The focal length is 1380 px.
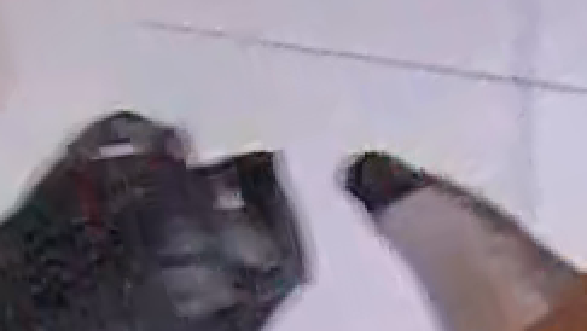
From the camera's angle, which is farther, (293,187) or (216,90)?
(216,90)

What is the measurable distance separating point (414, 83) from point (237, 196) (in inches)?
21.28

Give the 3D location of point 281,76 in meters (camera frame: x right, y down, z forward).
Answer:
(-0.011, -0.080, 1.229)

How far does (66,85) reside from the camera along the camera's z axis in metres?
1.16

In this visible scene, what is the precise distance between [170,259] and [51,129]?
48.8cm

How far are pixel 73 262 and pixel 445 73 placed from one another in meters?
0.57

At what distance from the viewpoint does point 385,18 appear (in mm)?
1207

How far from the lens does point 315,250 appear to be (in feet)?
2.51

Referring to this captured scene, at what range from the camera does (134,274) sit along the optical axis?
73.3cm

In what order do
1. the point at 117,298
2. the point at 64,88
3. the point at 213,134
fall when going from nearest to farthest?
the point at 117,298 < the point at 64,88 < the point at 213,134

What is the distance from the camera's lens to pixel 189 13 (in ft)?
3.81

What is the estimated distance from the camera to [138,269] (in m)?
0.73

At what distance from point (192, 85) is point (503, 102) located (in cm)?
27.9

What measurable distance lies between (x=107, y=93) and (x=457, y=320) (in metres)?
0.59

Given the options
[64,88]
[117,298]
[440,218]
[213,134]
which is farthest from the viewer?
[213,134]

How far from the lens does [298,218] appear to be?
75.7 cm

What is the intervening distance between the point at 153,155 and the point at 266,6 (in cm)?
47.3

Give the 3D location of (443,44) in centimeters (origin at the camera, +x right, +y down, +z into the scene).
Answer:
(13.2, -10.7, 122.6)

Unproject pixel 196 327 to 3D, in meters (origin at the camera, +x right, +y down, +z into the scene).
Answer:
(-0.053, 0.089, 0.755)

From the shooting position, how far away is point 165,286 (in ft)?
2.43

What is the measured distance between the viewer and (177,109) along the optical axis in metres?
1.26

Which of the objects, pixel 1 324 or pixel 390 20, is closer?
pixel 1 324

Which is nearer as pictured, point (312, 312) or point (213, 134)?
point (312, 312)
